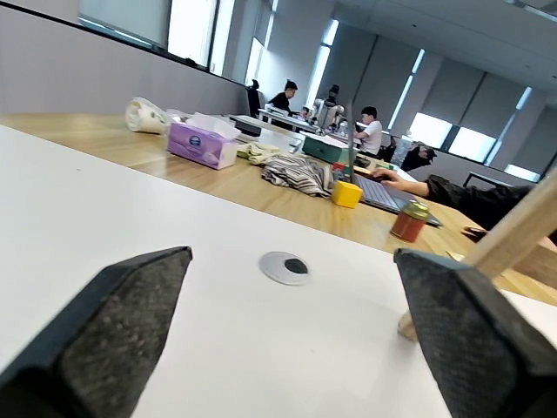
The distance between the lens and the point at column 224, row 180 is 0.55 m.
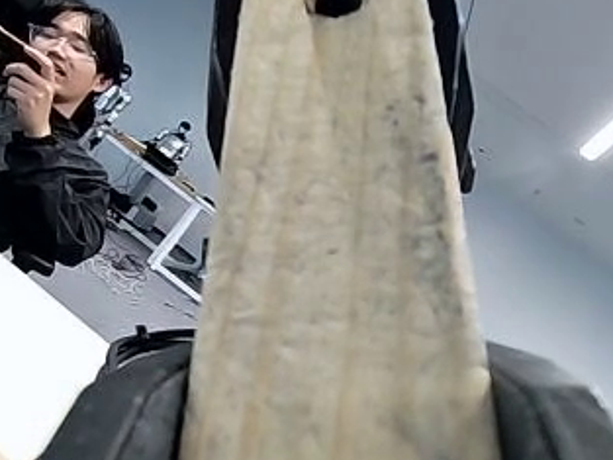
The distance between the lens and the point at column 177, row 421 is 0.07 m.
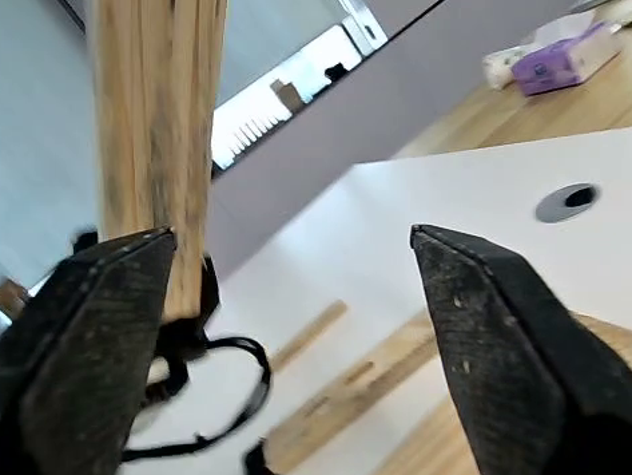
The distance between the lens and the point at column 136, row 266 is 0.08 m.
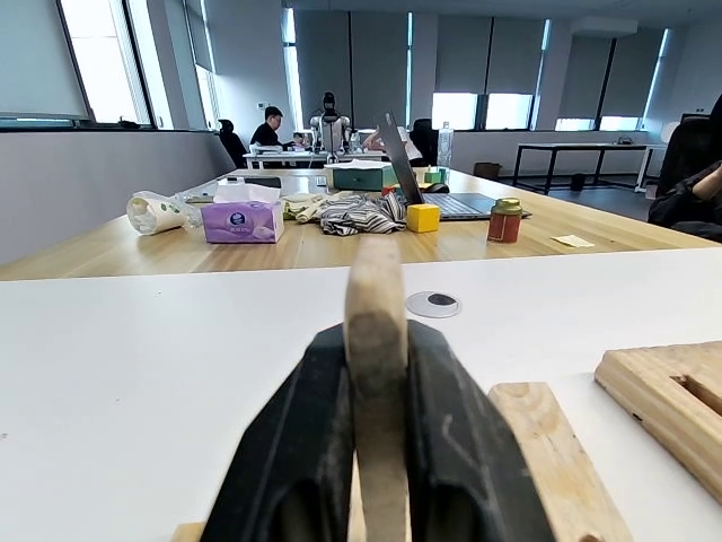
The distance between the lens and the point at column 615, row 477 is 0.15 m.
